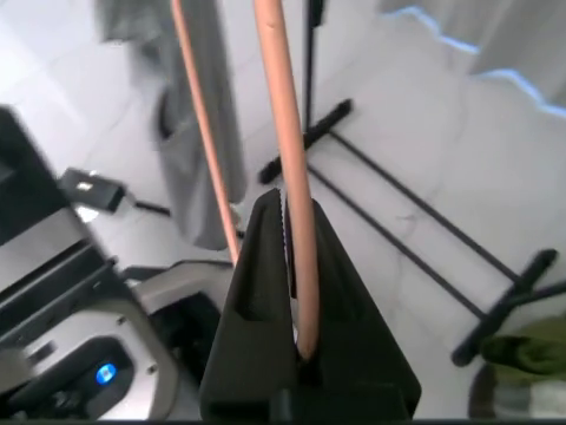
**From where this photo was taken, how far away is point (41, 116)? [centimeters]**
130.8 cm

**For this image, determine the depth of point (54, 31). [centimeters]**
146.8 cm

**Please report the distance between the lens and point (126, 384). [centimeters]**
38.3 cm

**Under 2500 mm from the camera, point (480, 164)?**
yes

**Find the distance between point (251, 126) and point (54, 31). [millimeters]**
954 mm

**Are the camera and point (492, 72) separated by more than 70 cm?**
yes

